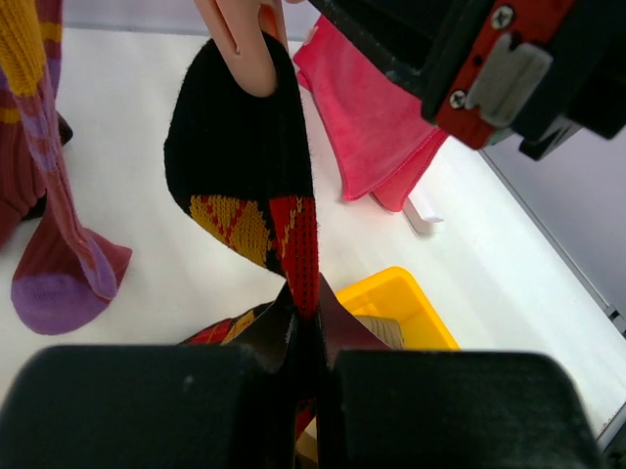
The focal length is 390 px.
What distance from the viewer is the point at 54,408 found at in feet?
0.101

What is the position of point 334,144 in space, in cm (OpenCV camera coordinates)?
(2.8, -12.8, 53.2)

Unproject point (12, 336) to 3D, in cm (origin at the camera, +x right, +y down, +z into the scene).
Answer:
(-22.1, 7.3, 27.8)

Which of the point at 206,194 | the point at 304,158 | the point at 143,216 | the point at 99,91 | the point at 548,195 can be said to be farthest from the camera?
the point at 548,195

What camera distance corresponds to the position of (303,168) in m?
0.101

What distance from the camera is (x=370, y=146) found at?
0.499 metres

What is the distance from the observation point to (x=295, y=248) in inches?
3.94

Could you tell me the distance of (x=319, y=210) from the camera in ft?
1.517

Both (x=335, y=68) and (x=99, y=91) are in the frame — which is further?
(x=335, y=68)

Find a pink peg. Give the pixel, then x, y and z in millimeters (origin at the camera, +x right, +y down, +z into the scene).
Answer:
[246,54], at (-17, -47, 99)

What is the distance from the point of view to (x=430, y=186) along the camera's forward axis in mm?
575

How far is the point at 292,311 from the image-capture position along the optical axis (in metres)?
0.104

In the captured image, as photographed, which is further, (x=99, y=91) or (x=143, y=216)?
(x=99, y=91)

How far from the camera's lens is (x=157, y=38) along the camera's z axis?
51.2 cm

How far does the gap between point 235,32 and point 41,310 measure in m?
0.286

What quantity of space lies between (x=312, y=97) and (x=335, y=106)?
0.162 ft

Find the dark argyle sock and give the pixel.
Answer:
(240, 147)

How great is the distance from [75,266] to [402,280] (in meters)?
0.285

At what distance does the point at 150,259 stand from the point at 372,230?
258 mm
